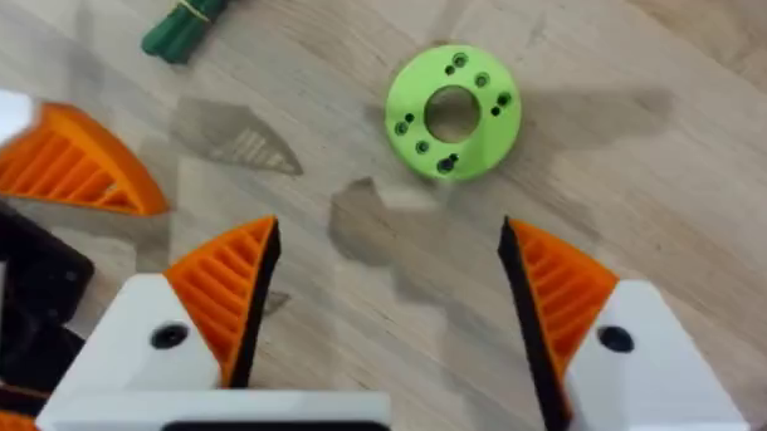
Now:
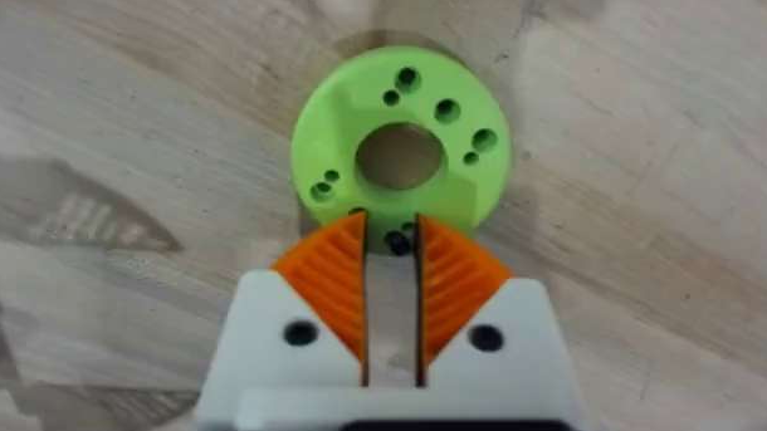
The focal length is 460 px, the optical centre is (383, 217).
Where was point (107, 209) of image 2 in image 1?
[264, 141]
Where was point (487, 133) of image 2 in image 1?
[506, 98]
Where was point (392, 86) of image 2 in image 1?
[451, 63]
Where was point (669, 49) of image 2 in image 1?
[623, 60]
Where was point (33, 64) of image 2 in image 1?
[249, 48]
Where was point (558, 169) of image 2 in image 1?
[556, 135]
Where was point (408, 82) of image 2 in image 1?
[460, 63]
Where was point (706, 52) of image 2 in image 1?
[647, 63]
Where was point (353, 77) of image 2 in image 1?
[429, 57]
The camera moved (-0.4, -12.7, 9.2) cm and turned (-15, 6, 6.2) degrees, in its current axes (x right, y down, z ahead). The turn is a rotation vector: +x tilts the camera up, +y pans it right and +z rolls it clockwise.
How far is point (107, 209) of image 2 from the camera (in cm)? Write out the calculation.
Same point in image 1: (264, 141)
Lens distortion: small
Without the rotation = (264, 141) rotated by (15, -6, -6.2) degrees = (183, 22)
Shift in y = 22 - 209 = -187 px
Pixels from centre = 22 - 217 = -195 px
Depth = (focal length * move down - pixels from centre * move ahead) / shift = (460 * (-12.7) - (-195) * 9.2) / (-187) = (-5842 - (-1794)) / (-187) = -4048 / (-187) = 21.6 cm
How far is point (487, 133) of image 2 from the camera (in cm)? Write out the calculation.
Same point in image 1: (506, 98)
Lens distortion: small
Without the rotation = (506, 98) rotated by (15, -6, -6.2) degrees = (445, -50)
Shift in y = -50 - 133 = -183 px
Pixels from centre = -50 - 217 = -267 px
Depth = (focal length * move down - pixels from centre * move ahead) / shift = (460 * (-12.7) - (-267) * 9.2) / (-183) = (-5842 - (-2456.4)) / (-183) = -3385.6 / (-183) = 18.5 cm
